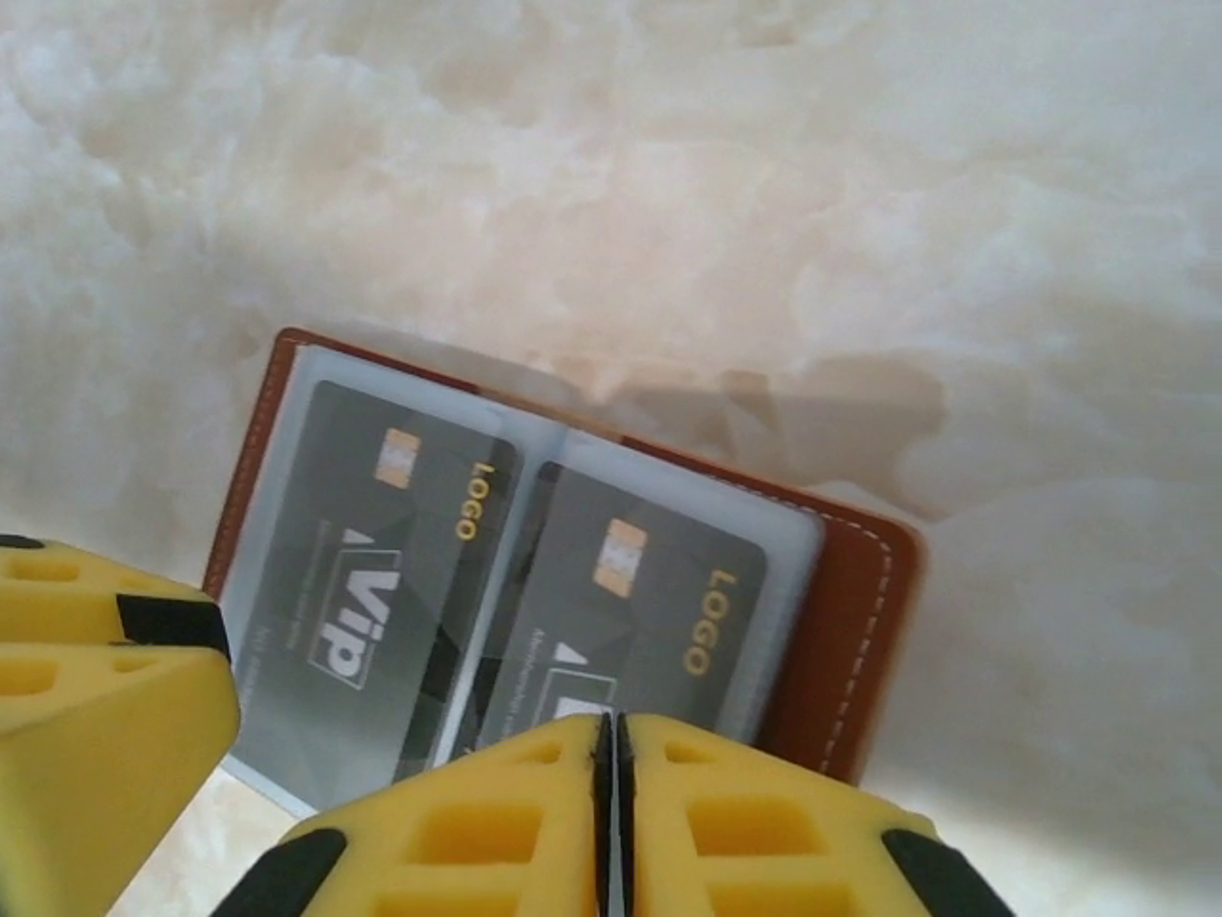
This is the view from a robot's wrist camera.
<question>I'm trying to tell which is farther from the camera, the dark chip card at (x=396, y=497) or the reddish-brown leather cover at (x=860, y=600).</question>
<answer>dark chip card</answer>
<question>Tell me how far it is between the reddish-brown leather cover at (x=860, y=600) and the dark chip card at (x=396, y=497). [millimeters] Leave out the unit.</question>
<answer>95</answer>
